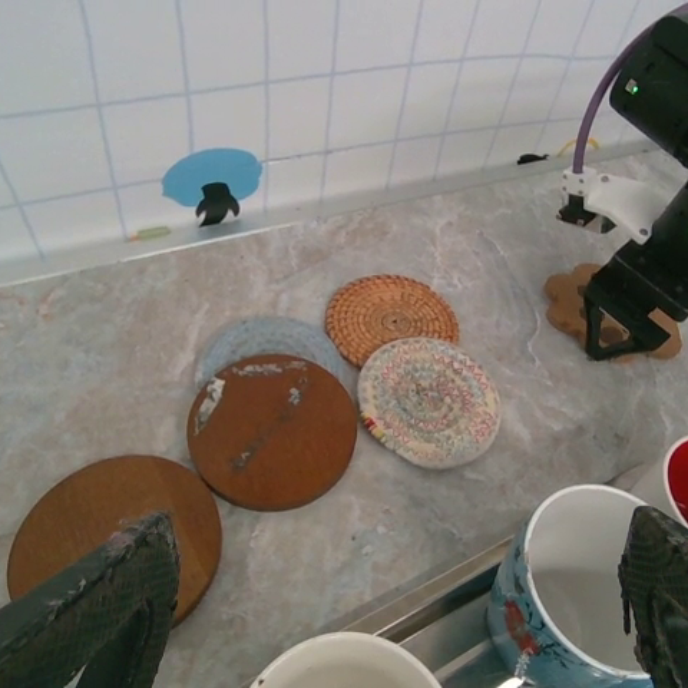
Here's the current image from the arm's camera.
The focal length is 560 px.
Which of right or left would make the claim 'the blue patterned cup isn't on the gripper's ___' the truth, judging by the camera view?
Answer:
Left.
After flipping this image so top swaps with bottom, is the blue patterned cup on the right or left?
Answer:
Right.
